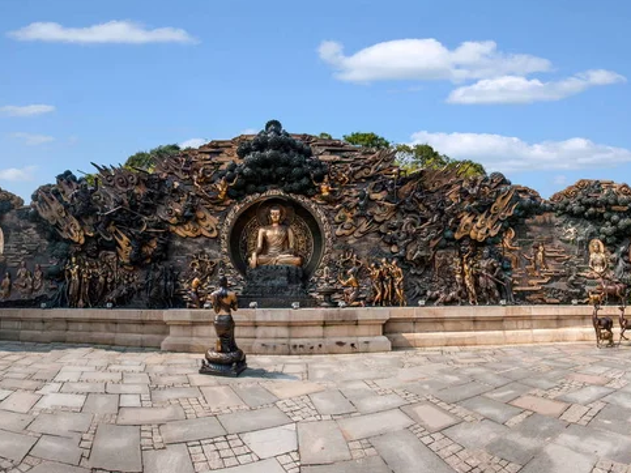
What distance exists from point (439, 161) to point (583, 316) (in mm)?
25757

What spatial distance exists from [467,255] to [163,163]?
9.48m

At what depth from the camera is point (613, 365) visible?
27.4 ft

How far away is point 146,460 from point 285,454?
1.36 meters

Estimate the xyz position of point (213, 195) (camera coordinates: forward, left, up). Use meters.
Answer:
(15.41, 3.08, 1.24)

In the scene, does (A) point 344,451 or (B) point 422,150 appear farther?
(B) point 422,150

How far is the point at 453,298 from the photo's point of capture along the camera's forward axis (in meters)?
14.2

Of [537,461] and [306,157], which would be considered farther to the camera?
[306,157]

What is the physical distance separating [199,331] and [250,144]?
728 cm

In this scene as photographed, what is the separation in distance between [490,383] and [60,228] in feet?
41.8

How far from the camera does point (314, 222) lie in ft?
52.1

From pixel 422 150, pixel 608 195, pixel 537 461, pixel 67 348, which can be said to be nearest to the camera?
pixel 537 461

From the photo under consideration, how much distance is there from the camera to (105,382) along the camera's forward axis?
6999 millimetres

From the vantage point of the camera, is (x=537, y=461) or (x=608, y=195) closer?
(x=537, y=461)

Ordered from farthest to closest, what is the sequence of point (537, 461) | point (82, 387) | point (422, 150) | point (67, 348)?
point (422, 150) → point (67, 348) → point (82, 387) → point (537, 461)

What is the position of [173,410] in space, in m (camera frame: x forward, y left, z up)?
(5.98, 1.67, -2.05)

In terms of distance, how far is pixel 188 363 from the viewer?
837 cm

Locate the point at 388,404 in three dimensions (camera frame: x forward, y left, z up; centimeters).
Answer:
(633, -89, -205)

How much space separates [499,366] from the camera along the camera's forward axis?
8.24 metres

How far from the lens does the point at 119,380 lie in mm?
7094

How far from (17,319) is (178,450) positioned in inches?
357

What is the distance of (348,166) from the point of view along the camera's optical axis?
1551cm

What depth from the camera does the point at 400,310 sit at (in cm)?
1065
